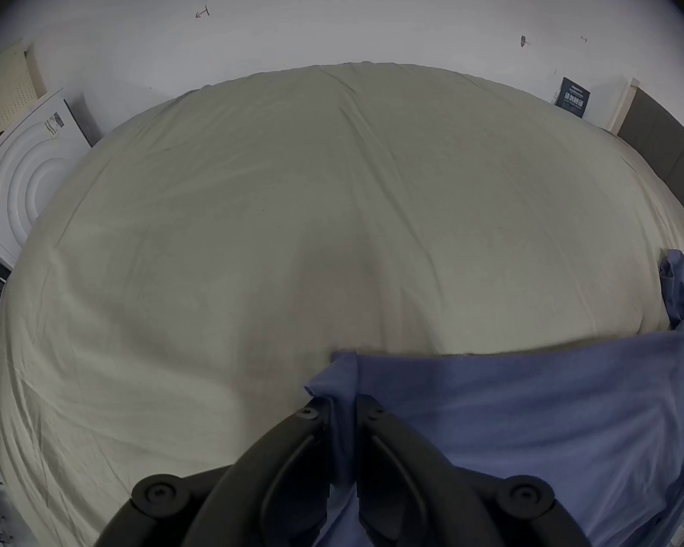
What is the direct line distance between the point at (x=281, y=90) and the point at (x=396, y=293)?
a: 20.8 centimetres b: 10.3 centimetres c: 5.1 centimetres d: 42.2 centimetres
d
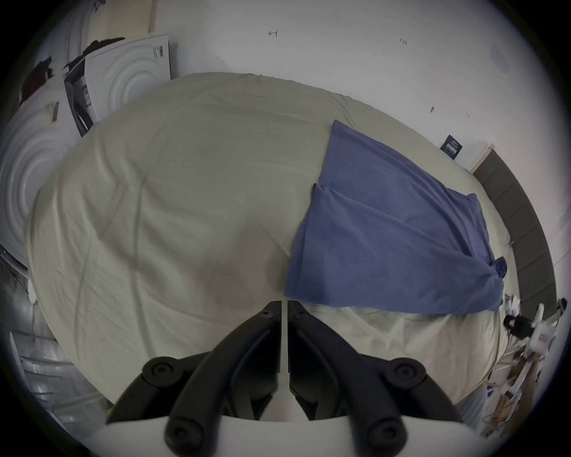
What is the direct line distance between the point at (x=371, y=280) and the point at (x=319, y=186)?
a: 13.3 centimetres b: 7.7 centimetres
a
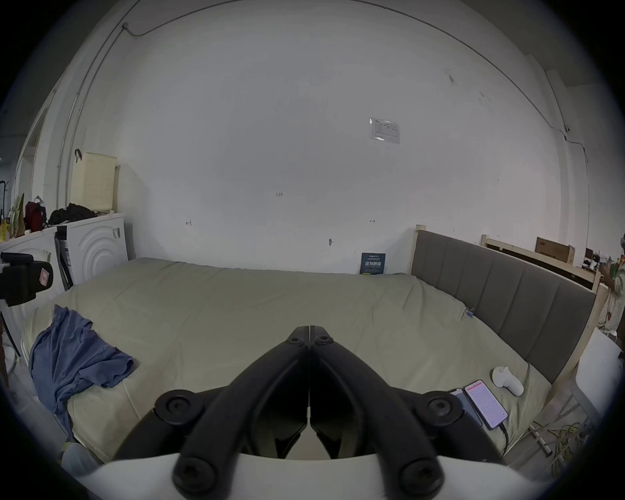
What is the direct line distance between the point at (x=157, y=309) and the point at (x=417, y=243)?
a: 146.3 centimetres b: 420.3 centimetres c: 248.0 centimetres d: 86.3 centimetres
a
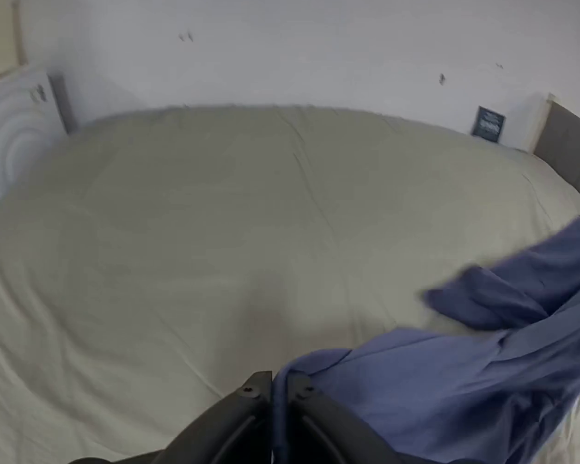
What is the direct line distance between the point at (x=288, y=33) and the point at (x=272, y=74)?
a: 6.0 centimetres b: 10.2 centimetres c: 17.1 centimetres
c
